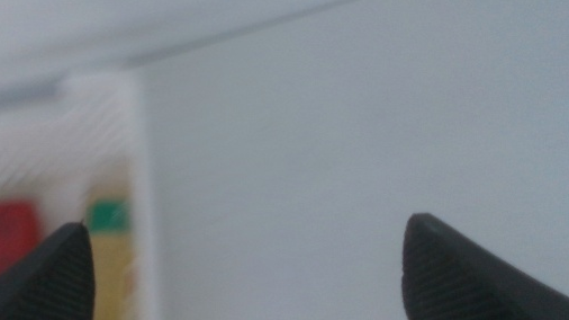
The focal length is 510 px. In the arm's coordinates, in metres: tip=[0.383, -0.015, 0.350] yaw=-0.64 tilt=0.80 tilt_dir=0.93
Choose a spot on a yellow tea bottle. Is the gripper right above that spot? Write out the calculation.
Yellow tea bottle: pixel (109, 260)
Spot straight below the gripper: below the picture
Gap right in the picture ≈ -0.112 m
Gap up in the picture ≈ 0.063 m
Picture right, in the arm's axes = (cos(yaw), sin(yaw)) = (cos(-0.64), sin(-0.64)) = (0.802, -0.597)
Picture up, in the arm's axes = (-sin(yaw), cos(yaw)) = (0.597, 0.802)
Move = gap right × picture right + gap up × picture up = -0.112 × (0.802, -0.597) + 0.063 × (0.597, 0.802) = (-0.052, 0.117) m
New position = tip + move = (0.383, -0.015) + (-0.052, 0.117) = (0.331, 0.102) m
Distance to move = √((-0.052)² + 0.117²) = 0.128 m
Lined up (within 0.02 m)? 0.128 ≥ 0.02, so no
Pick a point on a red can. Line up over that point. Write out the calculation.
Red can: pixel (3, 239)
Spot straight below the gripper: below the picture
Gap right in the picture ≈ -0.198 m
Gap up in the picture ≈ 0.080 m
Picture right, in the arm's axes = (cos(yaw), sin(yaw)) = (cos(-0.64), sin(-0.64)) = (0.802, -0.597)
Picture up, in the arm's axes = (-sin(yaw), cos(yaw)) = (0.597, 0.802)
Move = gap right × picture right + gap up × picture up = -0.198 × (0.802, -0.597) + 0.080 × (0.597, 0.802) = (-0.111, 0.182) m
New position = tip + move = (0.383, -0.015) + (-0.111, 0.182) = (0.272, 0.167) m
Distance to move = √((-0.111)² + 0.182²) = 0.213 m
Lined up already (within 0.02 m)? 0.213 ≥ 0.02, so no
